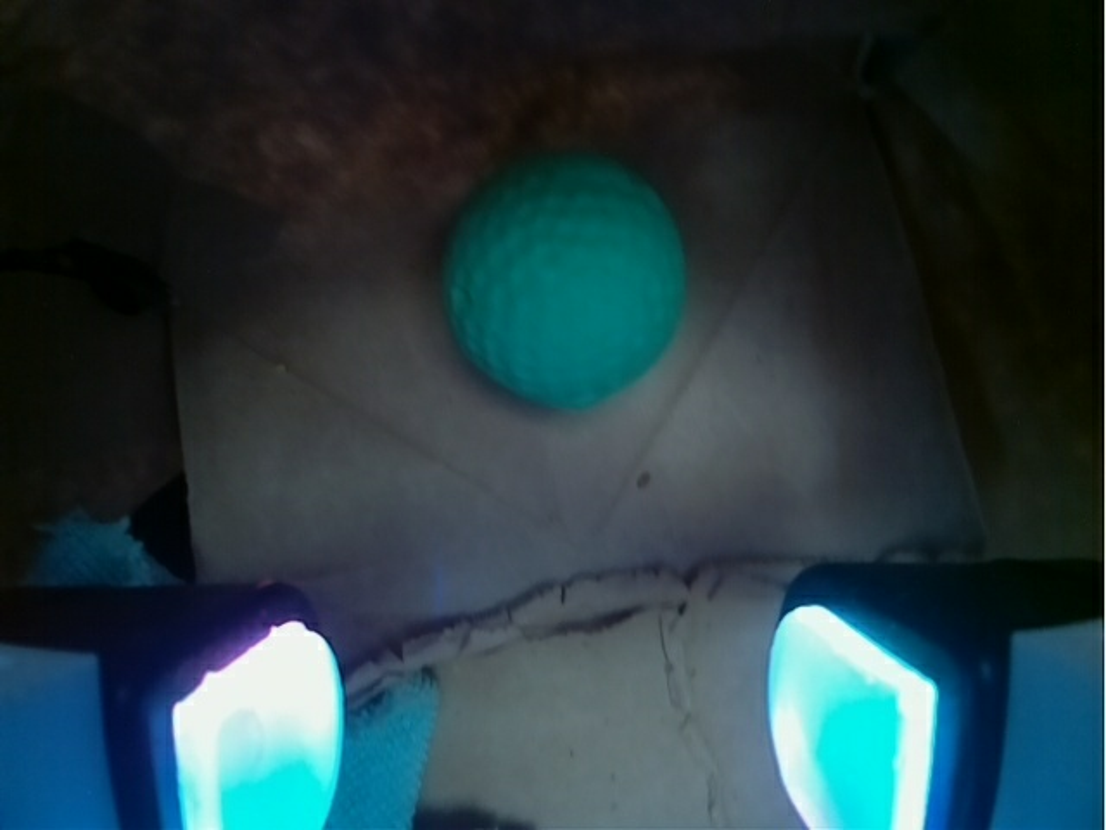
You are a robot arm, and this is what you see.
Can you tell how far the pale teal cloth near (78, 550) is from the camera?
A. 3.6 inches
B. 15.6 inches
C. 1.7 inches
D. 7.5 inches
A. 3.6 inches
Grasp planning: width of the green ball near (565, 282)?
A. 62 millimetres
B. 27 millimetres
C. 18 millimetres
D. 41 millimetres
D. 41 millimetres
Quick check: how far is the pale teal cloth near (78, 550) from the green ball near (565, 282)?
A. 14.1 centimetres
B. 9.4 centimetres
B. 9.4 centimetres
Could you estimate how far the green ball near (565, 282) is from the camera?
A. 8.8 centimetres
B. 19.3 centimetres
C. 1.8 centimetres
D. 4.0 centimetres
A. 8.8 centimetres
